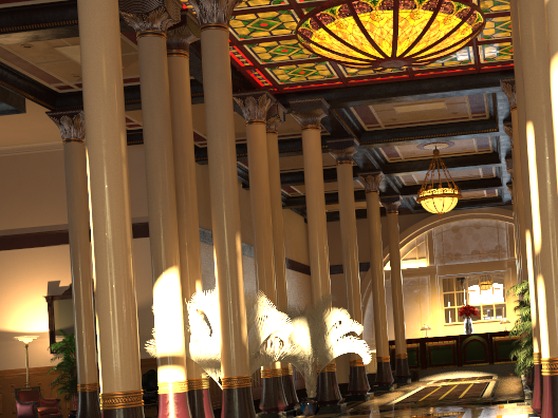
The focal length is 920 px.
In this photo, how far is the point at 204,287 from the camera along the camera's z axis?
22.4m

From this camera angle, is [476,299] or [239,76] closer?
[239,76]

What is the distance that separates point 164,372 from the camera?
11.9 meters

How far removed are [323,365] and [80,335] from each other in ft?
14.5

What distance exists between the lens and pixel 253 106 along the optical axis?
56.1ft

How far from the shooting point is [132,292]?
8589mm

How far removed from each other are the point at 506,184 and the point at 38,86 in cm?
1531

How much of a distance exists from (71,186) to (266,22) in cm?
534

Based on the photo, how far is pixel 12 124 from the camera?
20.4m

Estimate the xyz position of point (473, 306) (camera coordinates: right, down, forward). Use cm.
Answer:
(643, 318, 2976)

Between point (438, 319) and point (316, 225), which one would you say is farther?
point (438, 319)

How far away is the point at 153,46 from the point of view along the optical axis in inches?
492

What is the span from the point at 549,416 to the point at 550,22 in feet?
14.7

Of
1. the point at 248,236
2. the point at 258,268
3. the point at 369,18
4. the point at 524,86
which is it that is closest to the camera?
the point at 524,86

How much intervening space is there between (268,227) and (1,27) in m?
5.38

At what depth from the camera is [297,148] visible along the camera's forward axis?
72.5 feet

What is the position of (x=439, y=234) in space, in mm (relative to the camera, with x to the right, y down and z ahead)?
(5754, 894, 32959)

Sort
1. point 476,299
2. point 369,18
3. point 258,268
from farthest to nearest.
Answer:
point 476,299
point 258,268
point 369,18

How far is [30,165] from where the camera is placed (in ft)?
72.6

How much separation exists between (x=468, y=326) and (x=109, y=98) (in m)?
22.7

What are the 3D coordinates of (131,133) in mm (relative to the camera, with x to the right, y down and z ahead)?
(-3070, -1541, 20765)

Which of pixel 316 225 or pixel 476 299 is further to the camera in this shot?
pixel 476 299

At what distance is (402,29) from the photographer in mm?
13834
